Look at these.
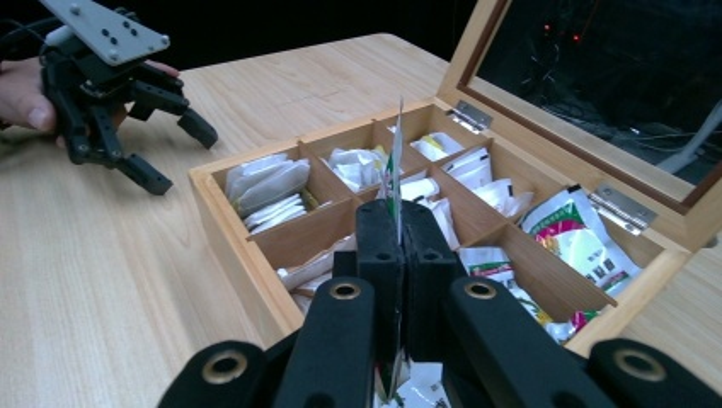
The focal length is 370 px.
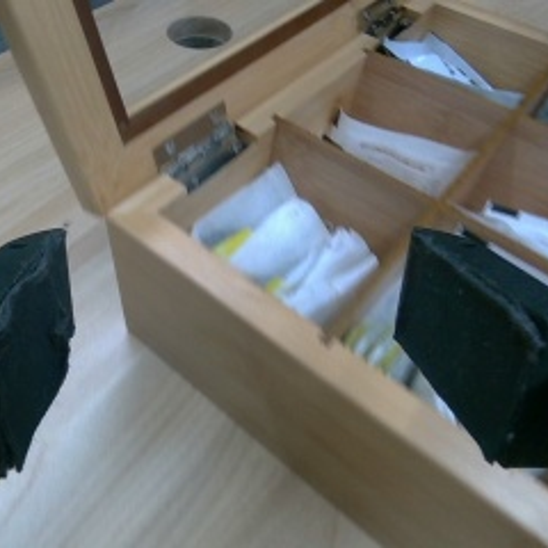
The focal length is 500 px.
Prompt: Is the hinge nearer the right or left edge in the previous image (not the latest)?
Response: right

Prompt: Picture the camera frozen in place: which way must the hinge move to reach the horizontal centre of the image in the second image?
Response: right

